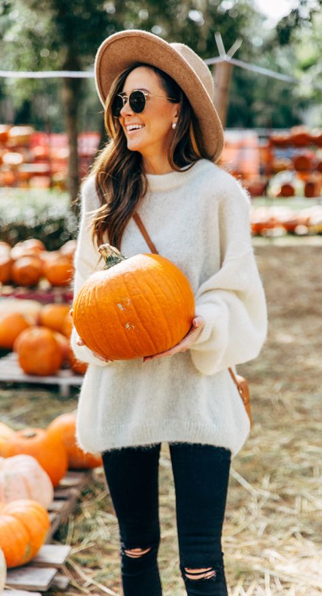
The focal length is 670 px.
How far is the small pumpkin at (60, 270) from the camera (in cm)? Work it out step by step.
Edges: (58, 254), (58, 287)
True size ≈ 25.4 cm
Size in pixels = 287 − 254 = 33 px
Distance from the camera = focal length × true size ÷ size in pixels = 670 × 25.4 ÷ 33 = 515.7 cm
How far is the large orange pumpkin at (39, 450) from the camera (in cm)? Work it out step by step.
Edges: (5, 439), (65, 474)
True size ≈ 33.3 cm
Size in pixels = √((65 − 5)² + (474 − 439)²) = 69 px
Distance from the camera = focal length × true size ÷ size in pixels = 670 × 33.3 ÷ 69 = 323.3 cm
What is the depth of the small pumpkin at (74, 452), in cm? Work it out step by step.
Edges: (59, 416), (89, 469)
True size ≈ 32.3 cm
Size in pixels = √((89 − 59)² + (469 − 416)²) = 61 px
Distance from the camera = focal length × true size ÷ size in pixels = 670 × 32.3 ÷ 61 = 354.8 cm
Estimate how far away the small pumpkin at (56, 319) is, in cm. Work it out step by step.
Edges: (39, 313), (68, 313)
True size ≈ 22.5 cm
Size in pixels = 68 − 39 = 29 px
Distance from the camera = focal length × true size ÷ size in pixels = 670 × 22.5 ÷ 29 = 519.8 cm
